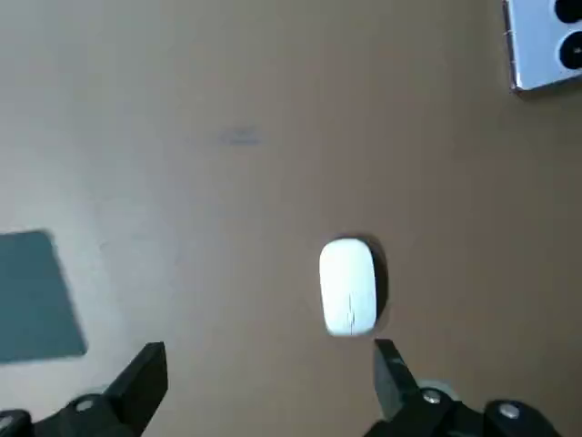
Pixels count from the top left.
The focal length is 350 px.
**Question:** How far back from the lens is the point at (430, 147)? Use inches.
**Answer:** 14.2 in

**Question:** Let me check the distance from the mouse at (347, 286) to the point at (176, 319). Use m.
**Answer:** 0.205 m

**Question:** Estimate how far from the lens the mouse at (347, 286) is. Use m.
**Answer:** 0.382 m

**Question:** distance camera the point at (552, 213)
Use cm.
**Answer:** 37.2 cm

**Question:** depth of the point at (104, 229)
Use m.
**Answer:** 0.394 m

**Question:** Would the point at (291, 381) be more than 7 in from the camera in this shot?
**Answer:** yes

